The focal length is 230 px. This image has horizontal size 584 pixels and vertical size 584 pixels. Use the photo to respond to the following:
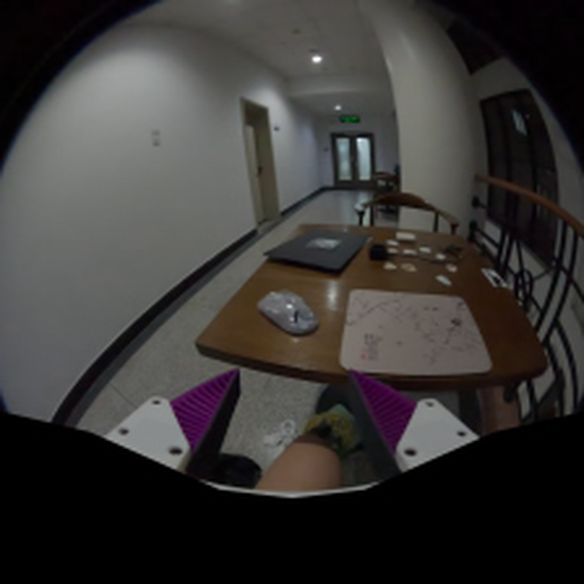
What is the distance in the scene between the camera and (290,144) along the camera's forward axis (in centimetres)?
409.7

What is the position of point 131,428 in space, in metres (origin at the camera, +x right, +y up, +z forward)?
(-0.068, -0.058, 0.063)

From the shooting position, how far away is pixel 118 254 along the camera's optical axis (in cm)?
130.6

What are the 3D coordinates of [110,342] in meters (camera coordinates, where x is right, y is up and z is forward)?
(-1.387, -0.394, 1.283)

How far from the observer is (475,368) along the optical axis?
245 mm

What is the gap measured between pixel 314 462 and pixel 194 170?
2416mm

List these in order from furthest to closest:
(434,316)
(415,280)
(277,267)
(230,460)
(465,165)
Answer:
(465,165)
(230,460)
(277,267)
(415,280)
(434,316)

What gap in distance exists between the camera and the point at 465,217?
1294 millimetres

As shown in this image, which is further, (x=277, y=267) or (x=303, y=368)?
(x=277, y=267)

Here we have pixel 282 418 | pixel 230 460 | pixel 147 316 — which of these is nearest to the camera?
pixel 230 460

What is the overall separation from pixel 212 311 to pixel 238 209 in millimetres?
1604

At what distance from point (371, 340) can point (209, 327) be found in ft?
0.953

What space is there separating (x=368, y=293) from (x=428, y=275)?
19.6 cm

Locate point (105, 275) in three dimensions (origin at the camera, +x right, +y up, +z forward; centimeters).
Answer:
(-134.3, 11.6, 121.5)

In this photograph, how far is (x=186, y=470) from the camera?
5.3 centimetres

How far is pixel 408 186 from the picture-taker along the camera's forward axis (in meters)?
1.664

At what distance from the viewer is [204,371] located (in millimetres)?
1256

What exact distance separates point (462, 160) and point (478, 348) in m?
1.617

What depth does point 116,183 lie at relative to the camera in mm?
1116

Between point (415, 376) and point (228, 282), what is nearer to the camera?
point (415, 376)

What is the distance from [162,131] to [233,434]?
2267 mm

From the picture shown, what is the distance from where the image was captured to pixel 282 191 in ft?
13.618

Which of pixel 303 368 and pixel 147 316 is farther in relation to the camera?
pixel 147 316
